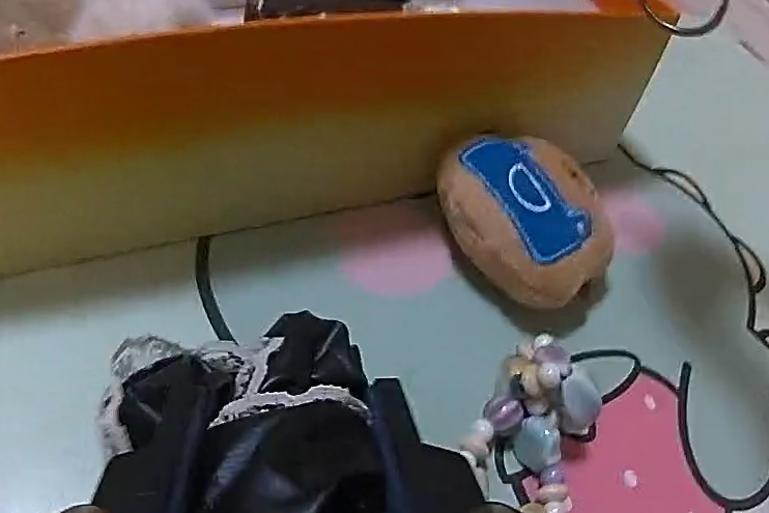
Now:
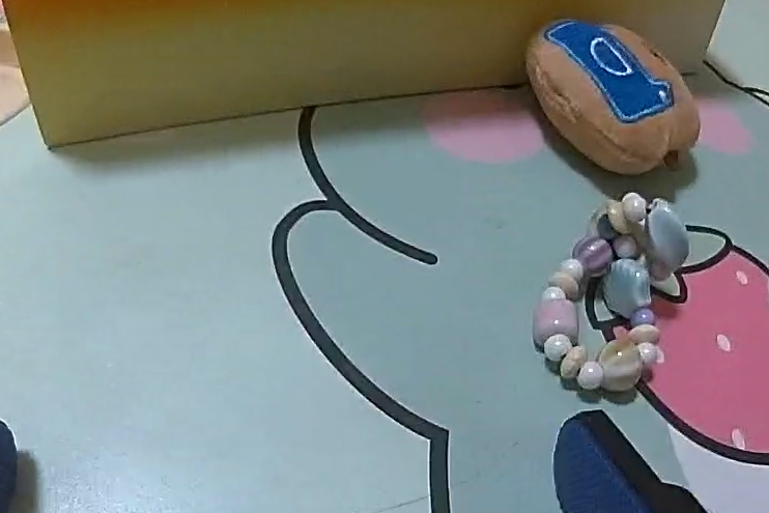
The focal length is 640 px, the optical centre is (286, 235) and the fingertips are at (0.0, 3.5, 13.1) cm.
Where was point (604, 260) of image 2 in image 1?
[515, 421]
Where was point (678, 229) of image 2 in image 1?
[591, 395]
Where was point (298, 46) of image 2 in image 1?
[194, 183]
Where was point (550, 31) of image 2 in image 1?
[466, 153]
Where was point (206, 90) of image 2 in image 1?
[94, 231]
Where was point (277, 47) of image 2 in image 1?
[167, 188]
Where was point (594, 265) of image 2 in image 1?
[504, 427]
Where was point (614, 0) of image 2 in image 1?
[531, 106]
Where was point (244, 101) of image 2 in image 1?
[137, 236]
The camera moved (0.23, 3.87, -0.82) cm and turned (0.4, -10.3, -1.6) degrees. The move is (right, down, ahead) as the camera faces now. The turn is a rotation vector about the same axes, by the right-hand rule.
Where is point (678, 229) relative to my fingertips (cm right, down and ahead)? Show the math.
Match in image 1: (591, 395)
Lens distortion: too large to triangulate
Depth ≈ 12.0 cm
Right of the camera ≈ 8.5 cm
Down from the camera ≈ -0.1 cm
From the fingertips = (right, down, depth) - fingertips = (8.5, -0.1, 12.0) - (0.0, 3.5, 13.1) = (8.5, -3.6, -1.1) cm
Between the fingers? no
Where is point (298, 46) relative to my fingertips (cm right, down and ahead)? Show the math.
Match in image 1: (194, 183)
Lens distortion: small
Without the rotation = (194, 183) rotated by (-0.4, 10.3, 1.6) degrees = (311, 187)
Parallax in y = 187 - 46 = 141 px
Pixels from centre = 187 - 235 = -48 px
Depth = (focal length × move down - pixels from centre × move ahead) / parallax = (640 × 3.87 - (-48) × (-0.82)) / 141 = (2476.8 - 39.36) / 141 = 2437.44 / 141 = 17.3 cm
Right of the camera ≈ 0.4 cm
Down from the camera ≈ -5.3 cm
From the fingertips = (right, down, depth) - fingertips = (0.4, -5.3, 17.3) - (0.0, 3.5, 13.1) = (0.4, -8.8, 4.2) cm
Between the fingers? no
